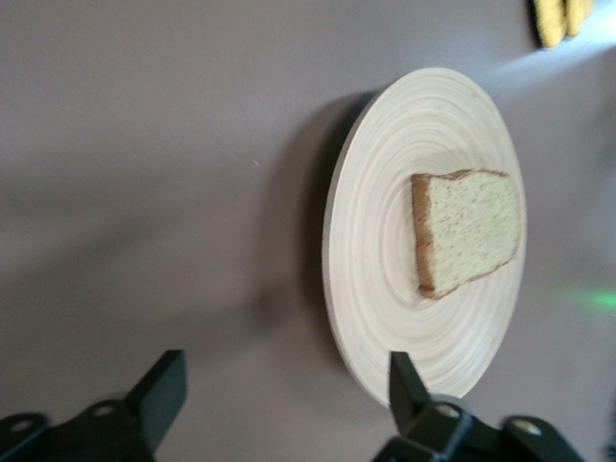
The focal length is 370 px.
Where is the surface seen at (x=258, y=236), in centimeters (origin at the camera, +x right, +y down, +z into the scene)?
(-3.6, 0.1, 25.4)

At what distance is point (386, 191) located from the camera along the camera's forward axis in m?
0.317

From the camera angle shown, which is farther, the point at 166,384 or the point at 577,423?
the point at 577,423

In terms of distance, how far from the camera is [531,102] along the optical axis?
0.557m

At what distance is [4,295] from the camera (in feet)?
0.549

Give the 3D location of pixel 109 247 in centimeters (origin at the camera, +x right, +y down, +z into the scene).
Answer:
(-10.6, 0.7, 19.4)

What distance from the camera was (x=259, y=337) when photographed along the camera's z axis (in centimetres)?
25.7

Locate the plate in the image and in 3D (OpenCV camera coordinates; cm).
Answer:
(374, 290), at (5.3, 4.5, 30.8)

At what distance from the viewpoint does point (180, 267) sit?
220mm

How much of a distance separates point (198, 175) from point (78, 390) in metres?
0.131

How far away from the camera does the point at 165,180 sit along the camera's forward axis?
21.2 cm

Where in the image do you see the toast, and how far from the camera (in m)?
(469,231), 0.369 m

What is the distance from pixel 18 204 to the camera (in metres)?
0.170

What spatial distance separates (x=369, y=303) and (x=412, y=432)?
20.2cm

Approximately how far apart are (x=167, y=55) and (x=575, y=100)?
2.494ft

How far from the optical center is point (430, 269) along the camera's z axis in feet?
1.128

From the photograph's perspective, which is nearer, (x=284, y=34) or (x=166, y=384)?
(x=166, y=384)

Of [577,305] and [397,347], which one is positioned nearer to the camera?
[397,347]

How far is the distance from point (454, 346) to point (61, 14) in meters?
0.409
